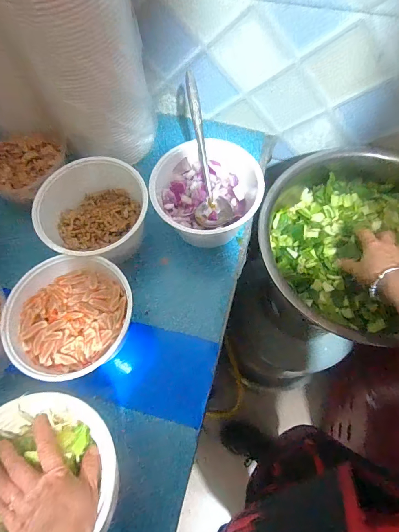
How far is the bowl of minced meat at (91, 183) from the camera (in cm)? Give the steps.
Edges: (32, 207), (148, 207)
Real span parallel to the image plane ≈ 18.9 cm
Apparent span = 148 - 32 = 116 px
Focal length ≈ 330 px
Depth = focal length · real span / apparent span = 330 · 18.9 / 116 = 53.8 cm
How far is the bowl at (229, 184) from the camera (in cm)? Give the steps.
Edges: (148, 192), (264, 192)
Real span parallel to the image plane ≈ 19.1 cm
Apparent span = 264 - 148 = 116 px
Depth = focal length · real span / apparent span = 330 · 19.1 / 116 = 54.3 cm
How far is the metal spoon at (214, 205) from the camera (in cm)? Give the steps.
Edges: (188, 71), (200, 226)
Real span parallel to the image plane ≈ 25.1 cm
Apparent span = √((200 - 188)² + (226 - 71)²) = 155 px
Depth = focal length · real span / apparent span = 330 · 25.1 / 155 = 53.4 cm
